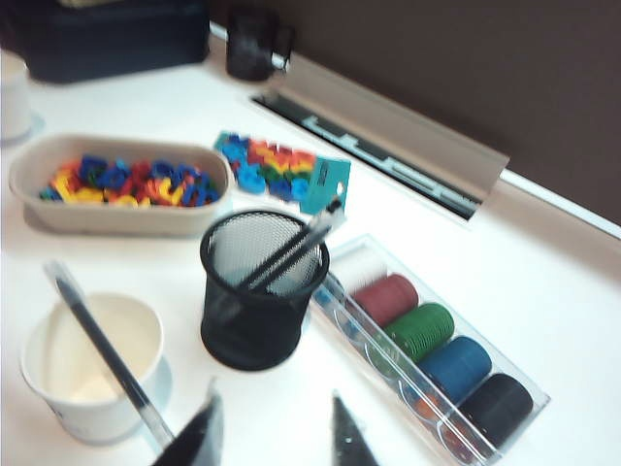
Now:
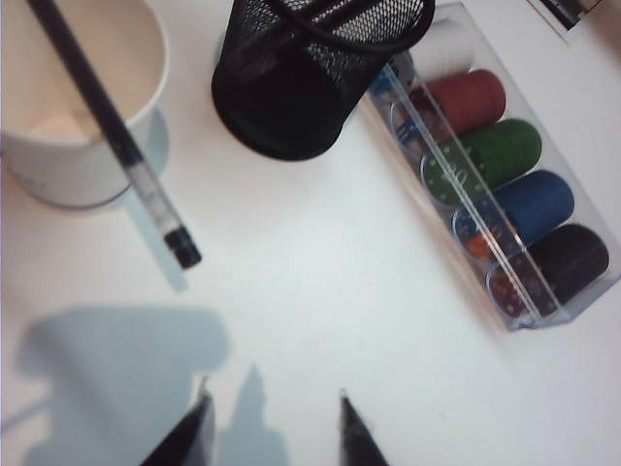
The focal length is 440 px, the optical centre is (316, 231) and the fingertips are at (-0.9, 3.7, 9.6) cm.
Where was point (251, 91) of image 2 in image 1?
[226, 329]
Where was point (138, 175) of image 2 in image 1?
[146, 413]
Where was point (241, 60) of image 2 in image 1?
[218, 309]
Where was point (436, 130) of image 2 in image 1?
[366, 326]
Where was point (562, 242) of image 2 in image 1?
[487, 391]
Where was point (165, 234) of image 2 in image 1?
[165, 448]
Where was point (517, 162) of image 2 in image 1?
[435, 335]
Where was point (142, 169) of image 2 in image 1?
[149, 408]
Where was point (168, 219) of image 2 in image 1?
[166, 438]
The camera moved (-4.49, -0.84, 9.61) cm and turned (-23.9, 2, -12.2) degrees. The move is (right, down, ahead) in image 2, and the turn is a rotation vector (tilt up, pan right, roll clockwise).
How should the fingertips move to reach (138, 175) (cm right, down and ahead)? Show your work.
Match in image 1: (146, 413)
Lens distortion: small, but the shift is too small to rely on once the turn is undone
Depth ~ 13.2 cm
Right of the camera = (x - centre x) * depth / focal length = (138 - 316) * 13.2 / 440 = -5.3 cm
Down from the camera = (y - centre y) * depth / focal length = (175 - 231) * 13.2 / 440 = -1.7 cm
From the fingertips = (right, down, depth) - fingertips = (-5.3, -1.7, 13.2) - (-0.9, 3.7, 9.6) = (-4.4, -5.4, 3.6) cm
Between the fingers? no
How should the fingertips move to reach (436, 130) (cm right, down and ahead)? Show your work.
Match in image 1: (366, 326)
Lens distortion: small
With the camera's turn undone = (366, 326) rotated by (23.9, -2, 12.2) degrees = (349, 148)
Disparity in x = 349 - 436 = -87 px
Pixels from centre = 349 - 316 = 33 px
Depth = (focal length * move right - pixels from centre * move ahead) / disparity = (440 * (-4.49) - 33 * 9.61) / (-87) = (-1975.6 - 317.13) / (-87) = -2292.73 / (-87) = 26.4 cm
Right of the camera = (x - centre x) * depth / focal length = (436 - 316) * 26.4 / 440 = 7.2 cm
Down from the camera = (y - centre y) * depth / focal length = (130 - 231) * 26.4 / 440 = -6.1 cm
From the fingertips = (right, down, depth) - fingertips = (7.2, -6.1, 26.4) - (-0.9, 3.7, 9.6) = (8.1, -9.8, 16.8) cm
Between the fingers? no
